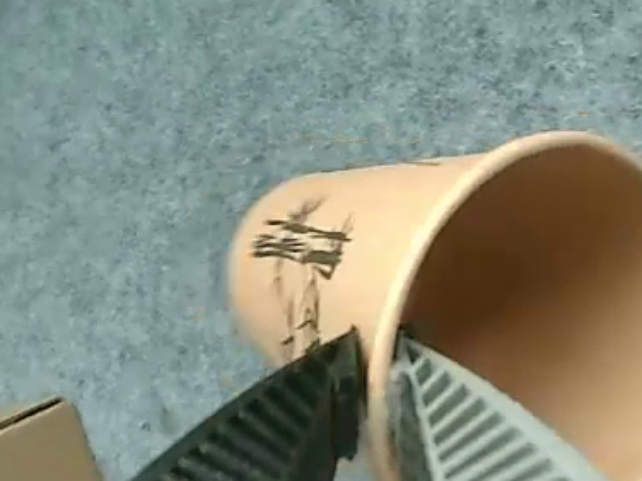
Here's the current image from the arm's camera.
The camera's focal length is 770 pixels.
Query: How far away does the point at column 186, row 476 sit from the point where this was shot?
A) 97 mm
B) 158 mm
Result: A
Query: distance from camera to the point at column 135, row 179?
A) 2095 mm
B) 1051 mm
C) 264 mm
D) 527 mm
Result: C
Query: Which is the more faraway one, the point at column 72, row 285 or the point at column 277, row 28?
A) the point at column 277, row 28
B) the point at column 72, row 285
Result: B
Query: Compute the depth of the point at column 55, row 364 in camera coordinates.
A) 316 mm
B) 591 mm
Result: A
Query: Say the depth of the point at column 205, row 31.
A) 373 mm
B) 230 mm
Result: B
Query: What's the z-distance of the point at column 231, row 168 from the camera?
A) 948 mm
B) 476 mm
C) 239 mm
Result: C
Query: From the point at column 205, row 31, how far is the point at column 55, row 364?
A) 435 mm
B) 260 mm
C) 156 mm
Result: C
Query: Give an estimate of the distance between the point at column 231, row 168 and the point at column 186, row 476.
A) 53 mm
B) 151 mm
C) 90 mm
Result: B
